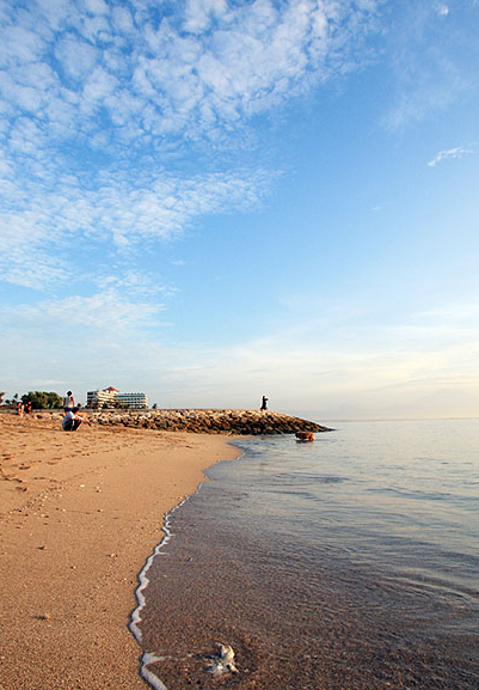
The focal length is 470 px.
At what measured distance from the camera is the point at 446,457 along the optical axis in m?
18.7

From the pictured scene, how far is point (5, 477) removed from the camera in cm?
808

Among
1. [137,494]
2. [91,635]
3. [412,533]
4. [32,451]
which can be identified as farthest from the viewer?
[32,451]

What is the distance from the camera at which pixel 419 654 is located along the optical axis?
2.97 meters

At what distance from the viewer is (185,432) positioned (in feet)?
127

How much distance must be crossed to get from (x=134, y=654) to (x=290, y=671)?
93 centimetres

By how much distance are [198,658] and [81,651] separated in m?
0.70

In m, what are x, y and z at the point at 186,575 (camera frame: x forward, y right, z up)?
(4.37, -0.48, -2.11)

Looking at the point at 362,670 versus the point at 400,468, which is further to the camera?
the point at 400,468

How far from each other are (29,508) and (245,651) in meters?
4.31

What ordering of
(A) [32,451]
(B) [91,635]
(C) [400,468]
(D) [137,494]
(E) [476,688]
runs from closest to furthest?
(E) [476,688] < (B) [91,635] < (D) [137,494] < (A) [32,451] < (C) [400,468]

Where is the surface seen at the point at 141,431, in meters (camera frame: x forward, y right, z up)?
(28.06, -5.81, -5.16)

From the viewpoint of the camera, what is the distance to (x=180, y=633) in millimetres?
3212

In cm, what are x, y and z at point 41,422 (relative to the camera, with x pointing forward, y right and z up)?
(2408, -1010, -400)

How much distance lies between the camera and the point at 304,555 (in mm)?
5137

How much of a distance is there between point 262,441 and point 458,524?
2737cm

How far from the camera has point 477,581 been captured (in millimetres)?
4402

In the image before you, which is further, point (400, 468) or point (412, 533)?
point (400, 468)

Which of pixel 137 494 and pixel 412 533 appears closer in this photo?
pixel 412 533

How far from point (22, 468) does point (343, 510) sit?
6.18 m

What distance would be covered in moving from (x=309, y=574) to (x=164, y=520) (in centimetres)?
273

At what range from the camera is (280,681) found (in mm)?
2618

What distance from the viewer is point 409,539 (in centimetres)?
587
